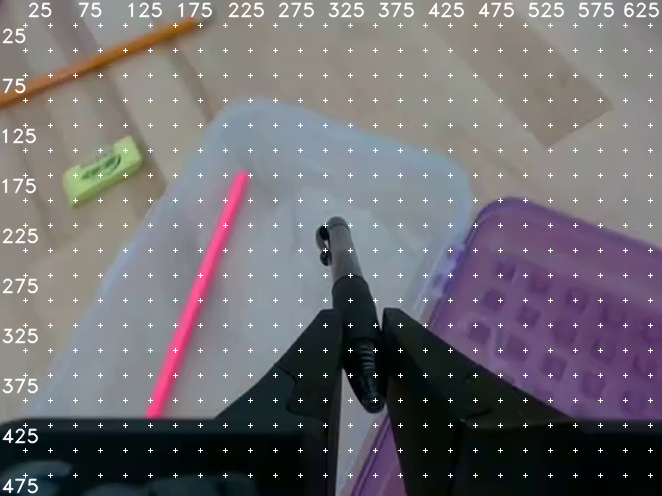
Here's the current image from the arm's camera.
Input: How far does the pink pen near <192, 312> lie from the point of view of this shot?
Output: 22.0 cm.
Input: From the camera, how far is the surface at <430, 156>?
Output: 24.5 cm.
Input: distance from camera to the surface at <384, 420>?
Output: 19.6 cm.
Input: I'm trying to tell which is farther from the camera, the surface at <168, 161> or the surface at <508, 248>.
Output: The surface at <168, 161>.
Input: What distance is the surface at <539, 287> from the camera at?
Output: 20.9 cm.
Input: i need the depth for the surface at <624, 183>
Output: 23.1 cm.
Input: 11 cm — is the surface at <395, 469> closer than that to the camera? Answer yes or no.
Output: No.
